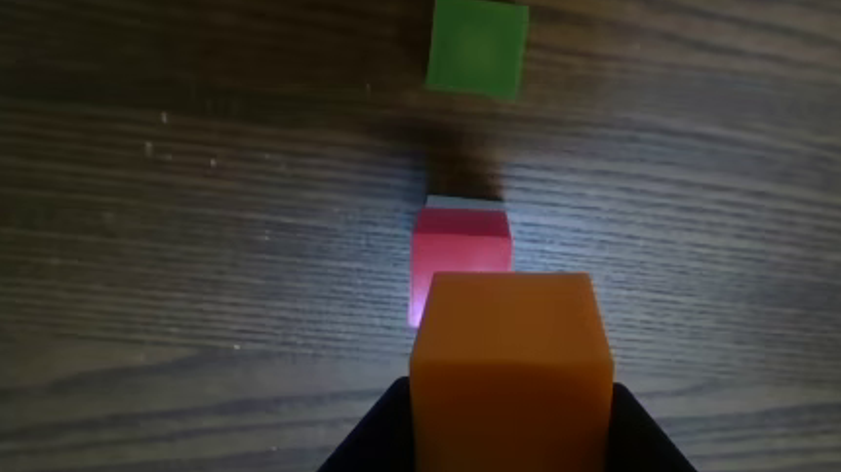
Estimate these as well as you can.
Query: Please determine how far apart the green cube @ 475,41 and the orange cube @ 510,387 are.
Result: around 4.5 inches
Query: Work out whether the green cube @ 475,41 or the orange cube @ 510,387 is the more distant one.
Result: the green cube
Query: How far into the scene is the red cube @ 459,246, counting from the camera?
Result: around 6.4 inches
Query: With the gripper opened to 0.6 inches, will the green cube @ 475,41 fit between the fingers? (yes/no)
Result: no
